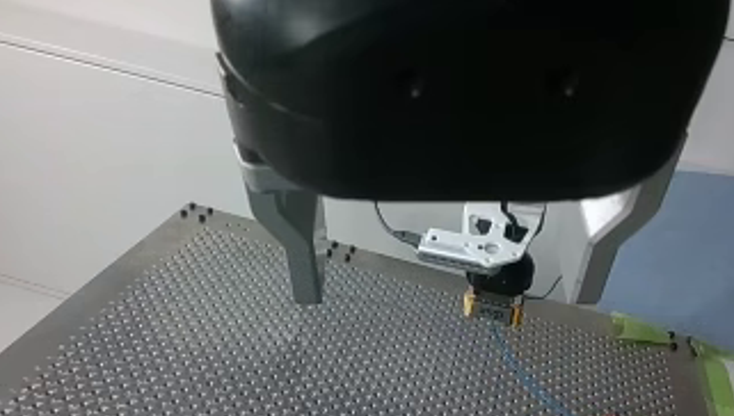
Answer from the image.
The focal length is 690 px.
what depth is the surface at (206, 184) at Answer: 1.66 m.
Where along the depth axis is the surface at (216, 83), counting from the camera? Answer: 1.56 m.
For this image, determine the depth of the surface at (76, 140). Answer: 1.71 m.
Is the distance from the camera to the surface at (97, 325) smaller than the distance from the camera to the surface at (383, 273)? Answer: Yes.
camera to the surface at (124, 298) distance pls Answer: 0.89 m.
